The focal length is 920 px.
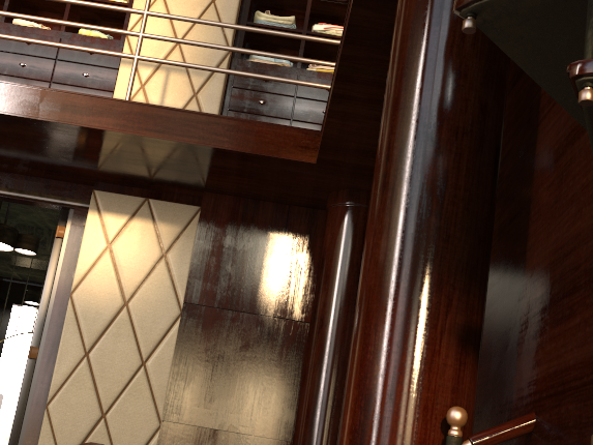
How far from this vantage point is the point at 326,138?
3.94 m

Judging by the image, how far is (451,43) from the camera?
7.52ft

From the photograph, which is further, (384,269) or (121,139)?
(121,139)

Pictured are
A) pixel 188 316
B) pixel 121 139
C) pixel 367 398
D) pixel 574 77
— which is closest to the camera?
pixel 574 77

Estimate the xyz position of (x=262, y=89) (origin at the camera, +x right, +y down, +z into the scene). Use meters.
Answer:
(-0.19, -0.75, 5.21)

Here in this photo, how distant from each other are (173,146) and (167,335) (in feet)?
3.39

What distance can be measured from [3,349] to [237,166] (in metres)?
3.03

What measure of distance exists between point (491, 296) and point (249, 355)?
2265 millimetres

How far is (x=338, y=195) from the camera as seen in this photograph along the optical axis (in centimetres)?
452

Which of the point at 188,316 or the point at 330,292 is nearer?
the point at 330,292

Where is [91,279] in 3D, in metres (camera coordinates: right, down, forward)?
(-1.08, 0.30, 4.77)

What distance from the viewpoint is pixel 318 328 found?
4345 millimetres

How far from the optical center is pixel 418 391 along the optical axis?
6.67 feet

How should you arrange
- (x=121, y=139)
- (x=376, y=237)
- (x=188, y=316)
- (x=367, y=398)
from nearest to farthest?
(x=367, y=398)
(x=376, y=237)
(x=121, y=139)
(x=188, y=316)

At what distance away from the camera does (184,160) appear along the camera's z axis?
446 cm

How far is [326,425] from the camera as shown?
4161 mm

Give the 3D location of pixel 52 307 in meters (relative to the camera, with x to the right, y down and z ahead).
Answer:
(-1.31, 0.46, 4.86)

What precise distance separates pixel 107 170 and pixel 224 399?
1.34 meters

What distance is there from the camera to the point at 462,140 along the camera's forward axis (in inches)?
87.4

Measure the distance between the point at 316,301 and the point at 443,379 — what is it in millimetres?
2382

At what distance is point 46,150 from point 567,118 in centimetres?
313

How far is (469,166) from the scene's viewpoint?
2.21m

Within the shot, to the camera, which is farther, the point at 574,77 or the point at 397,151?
the point at 397,151
